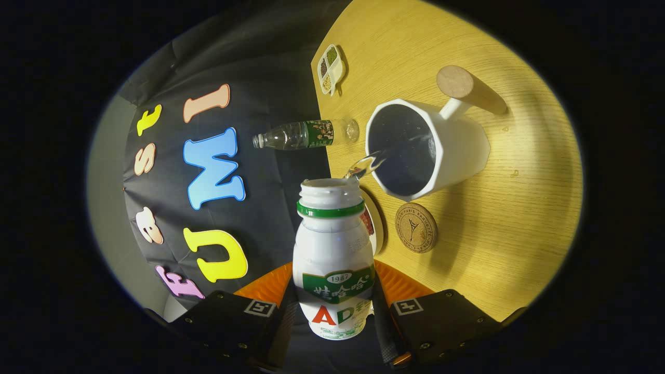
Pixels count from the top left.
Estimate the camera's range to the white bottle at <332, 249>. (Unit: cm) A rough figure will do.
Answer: Around 9 cm.
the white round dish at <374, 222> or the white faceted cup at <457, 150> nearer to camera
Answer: The white faceted cup.
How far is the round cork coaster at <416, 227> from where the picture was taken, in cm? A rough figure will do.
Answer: Around 24 cm.
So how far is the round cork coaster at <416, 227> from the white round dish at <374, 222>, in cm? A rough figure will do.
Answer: Around 10 cm.
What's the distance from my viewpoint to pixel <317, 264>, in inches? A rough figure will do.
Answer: Around 4 in.
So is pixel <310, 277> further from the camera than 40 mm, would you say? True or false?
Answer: True.
